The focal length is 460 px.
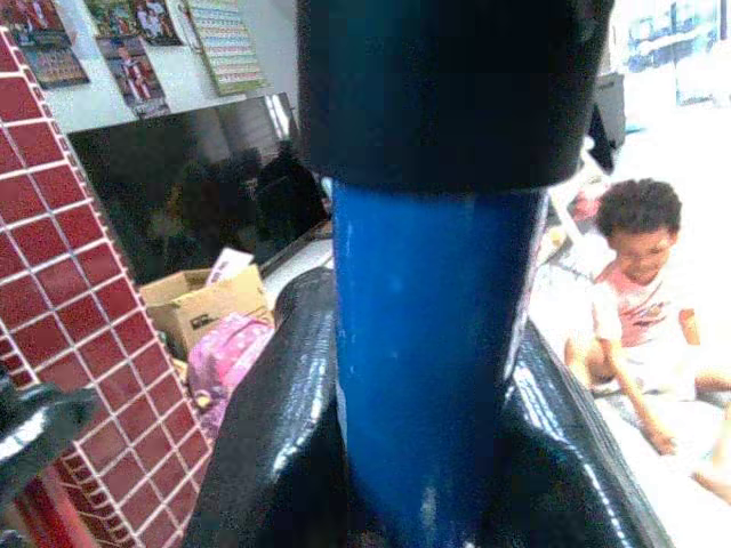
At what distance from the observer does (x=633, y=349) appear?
1084mm

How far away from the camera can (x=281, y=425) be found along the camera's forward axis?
55 mm

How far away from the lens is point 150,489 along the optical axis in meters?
0.60

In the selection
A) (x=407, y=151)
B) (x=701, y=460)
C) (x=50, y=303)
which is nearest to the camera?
(x=407, y=151)

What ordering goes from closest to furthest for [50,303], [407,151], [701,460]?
[407,151]
[50,303]
[701,460]

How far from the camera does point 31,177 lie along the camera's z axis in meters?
0.52

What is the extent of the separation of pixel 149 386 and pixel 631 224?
3.117 feet

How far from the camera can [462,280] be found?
61mm

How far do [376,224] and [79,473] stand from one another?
2.058ft

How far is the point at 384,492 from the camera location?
0.06 m

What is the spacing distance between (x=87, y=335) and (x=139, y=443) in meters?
0.16

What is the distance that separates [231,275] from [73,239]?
1.638ft

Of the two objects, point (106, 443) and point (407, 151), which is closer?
point (407, 151)

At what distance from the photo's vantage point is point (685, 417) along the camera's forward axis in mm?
1028

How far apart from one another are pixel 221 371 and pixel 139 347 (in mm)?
265

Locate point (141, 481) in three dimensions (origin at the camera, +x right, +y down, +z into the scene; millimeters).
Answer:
(-288, 277, 593)

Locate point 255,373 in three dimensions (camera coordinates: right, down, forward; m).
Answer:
(-0.016, 0.016, 0.067)

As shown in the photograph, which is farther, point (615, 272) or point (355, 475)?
point (615, 272)

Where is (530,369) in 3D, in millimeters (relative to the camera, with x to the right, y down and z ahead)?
(24, 15, 66)

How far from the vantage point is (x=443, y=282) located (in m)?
0.06

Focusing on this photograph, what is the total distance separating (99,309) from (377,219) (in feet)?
2.00

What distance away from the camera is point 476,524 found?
2.38 inches

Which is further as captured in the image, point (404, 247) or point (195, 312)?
point (195, 312)
